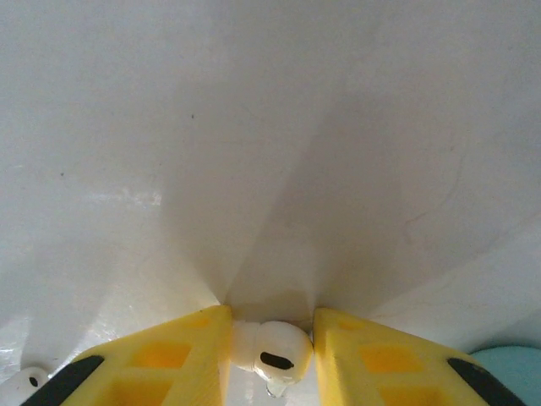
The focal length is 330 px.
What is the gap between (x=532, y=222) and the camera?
7.1 cm

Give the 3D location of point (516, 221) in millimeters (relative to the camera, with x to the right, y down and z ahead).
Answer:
(54, 4, 71)

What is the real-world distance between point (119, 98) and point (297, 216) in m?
0.042

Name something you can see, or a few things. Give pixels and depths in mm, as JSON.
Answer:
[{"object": "white earbud", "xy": [275, 348], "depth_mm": 86}]

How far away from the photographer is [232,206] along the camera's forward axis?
0.236 feet

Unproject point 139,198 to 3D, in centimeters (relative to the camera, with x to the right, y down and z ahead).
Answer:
(-2.8, -0.1, 7.2)

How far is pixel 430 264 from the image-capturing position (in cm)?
7.9

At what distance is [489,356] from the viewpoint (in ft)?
0.296

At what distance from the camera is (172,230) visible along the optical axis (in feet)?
0.250

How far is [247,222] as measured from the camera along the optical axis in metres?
0.074

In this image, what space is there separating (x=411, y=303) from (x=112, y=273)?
7.8 centimetres

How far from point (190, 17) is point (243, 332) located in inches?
2.99

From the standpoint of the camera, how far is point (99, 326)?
97mm

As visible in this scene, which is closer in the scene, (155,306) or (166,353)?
(166,353)

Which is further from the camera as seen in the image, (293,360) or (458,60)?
(293,360)

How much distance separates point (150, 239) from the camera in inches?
3.07

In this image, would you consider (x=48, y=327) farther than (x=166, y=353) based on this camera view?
Yes

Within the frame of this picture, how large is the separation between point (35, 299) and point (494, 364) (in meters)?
0.127
